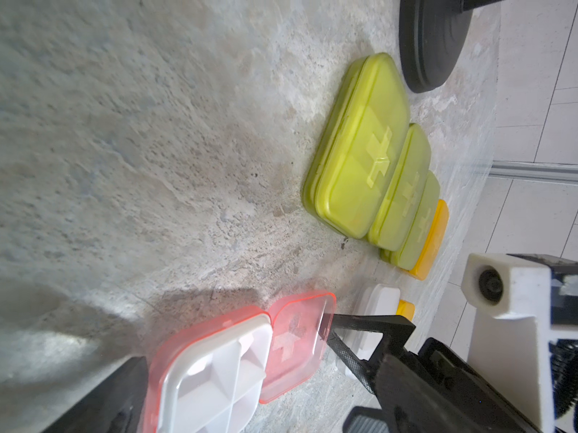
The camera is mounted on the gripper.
**Question:** With depth held fixed, what translation aligns the gripper with the black stand at 434,21, in centimetres?
**Answer:** 12.2 centimetres right and 13.2 centimetres up

**Question:** Along the gripper's pointing direction, how far is the fingertip plane from the black stand at 434,21, in centimetres?
**Answer:** 15.2 centimetres

